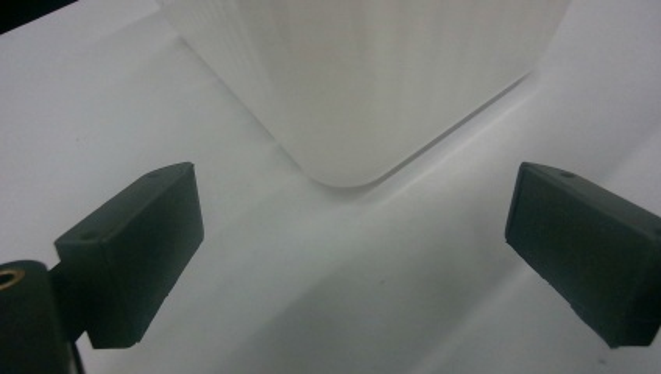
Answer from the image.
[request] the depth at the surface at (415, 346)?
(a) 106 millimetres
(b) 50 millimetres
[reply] a
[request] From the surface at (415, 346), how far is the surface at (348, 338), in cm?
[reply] 2.1 centimetres
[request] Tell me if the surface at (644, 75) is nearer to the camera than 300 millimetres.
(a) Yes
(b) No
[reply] a
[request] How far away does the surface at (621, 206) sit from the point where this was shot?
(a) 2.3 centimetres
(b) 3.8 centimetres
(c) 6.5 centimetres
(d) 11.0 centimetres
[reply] c
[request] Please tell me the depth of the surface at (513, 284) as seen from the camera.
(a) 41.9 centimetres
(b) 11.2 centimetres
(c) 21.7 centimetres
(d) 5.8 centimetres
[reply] b
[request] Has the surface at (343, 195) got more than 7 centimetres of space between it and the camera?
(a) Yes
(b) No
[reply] a
